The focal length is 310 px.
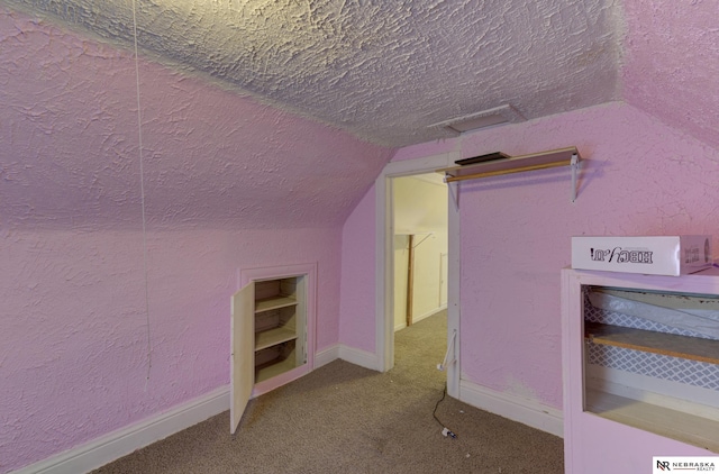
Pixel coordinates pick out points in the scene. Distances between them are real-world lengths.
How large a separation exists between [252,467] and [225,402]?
25.6 inches

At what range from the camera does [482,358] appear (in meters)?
2.16

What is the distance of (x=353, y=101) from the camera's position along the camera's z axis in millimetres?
1629

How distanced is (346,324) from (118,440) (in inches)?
69.3

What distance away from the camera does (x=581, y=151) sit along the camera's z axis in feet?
5.81

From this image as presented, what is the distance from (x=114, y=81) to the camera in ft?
3.88

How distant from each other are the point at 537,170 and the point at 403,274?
235cm

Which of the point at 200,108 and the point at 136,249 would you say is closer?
the point at 200,108

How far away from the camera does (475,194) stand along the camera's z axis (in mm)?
2168

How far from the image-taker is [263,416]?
6.68ft

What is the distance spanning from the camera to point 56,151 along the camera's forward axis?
4.11 ft

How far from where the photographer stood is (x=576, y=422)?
4.16ft

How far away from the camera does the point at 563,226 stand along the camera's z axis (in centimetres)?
183

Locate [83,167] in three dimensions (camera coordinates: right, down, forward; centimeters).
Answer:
(-120, -30, 136)

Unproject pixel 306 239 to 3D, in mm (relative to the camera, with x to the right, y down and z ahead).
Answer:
(-459, 24, 2689)

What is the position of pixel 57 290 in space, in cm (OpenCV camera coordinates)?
(-146, 26, 151)

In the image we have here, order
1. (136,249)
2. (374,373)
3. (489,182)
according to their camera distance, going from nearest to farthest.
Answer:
1. (136,249)
2. (489,182)
3. (374,373)

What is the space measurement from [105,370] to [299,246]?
56.6 inches

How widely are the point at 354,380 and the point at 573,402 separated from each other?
1638 millimetres

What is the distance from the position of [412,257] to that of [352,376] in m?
1.88

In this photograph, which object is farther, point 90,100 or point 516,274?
point 516,274

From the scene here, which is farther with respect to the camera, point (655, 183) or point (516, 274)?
point (516, 274)

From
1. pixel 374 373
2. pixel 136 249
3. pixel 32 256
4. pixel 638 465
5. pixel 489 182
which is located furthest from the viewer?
pixel 374 373
